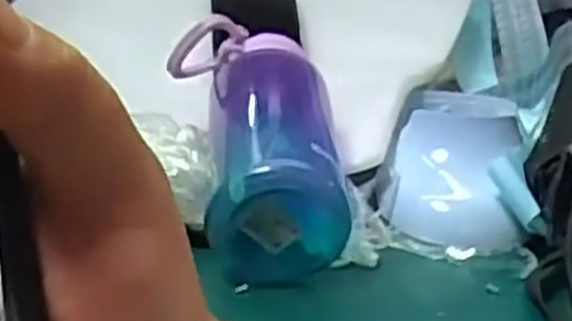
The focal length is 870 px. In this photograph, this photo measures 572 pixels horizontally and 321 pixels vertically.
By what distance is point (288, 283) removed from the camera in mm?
537

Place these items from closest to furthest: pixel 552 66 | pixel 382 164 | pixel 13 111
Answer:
pixel 13 111 → pixel 382 164 → pixel 552 66

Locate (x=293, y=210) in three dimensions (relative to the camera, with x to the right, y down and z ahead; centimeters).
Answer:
(0.4, 2.9, 50.6)

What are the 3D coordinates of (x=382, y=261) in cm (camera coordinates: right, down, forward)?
(6.2, 6.5, 56.5)

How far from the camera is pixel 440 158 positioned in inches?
23.79

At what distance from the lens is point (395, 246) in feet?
1.93

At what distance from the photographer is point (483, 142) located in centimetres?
61.7

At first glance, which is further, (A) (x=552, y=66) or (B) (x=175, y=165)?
(A) (x=552, y=66)

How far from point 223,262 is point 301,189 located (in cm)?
7.4

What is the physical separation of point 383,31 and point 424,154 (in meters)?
0.33

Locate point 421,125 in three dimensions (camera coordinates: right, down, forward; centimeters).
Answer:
(9.6, -2.4, 61.5)

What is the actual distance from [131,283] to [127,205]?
0.052 feet

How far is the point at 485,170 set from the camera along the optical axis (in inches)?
23.92

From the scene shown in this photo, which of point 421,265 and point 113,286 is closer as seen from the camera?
point 113,286

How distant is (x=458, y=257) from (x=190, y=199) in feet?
0.59

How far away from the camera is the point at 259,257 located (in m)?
0.53

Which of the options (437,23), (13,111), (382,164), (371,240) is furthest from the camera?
(437,23)

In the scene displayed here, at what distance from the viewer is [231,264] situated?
534mm

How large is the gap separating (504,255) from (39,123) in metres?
0.46

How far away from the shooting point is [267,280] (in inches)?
21.07

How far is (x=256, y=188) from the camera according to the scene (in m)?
0.49

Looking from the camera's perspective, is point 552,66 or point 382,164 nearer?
point 382,164

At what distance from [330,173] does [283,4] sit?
16.66 inches
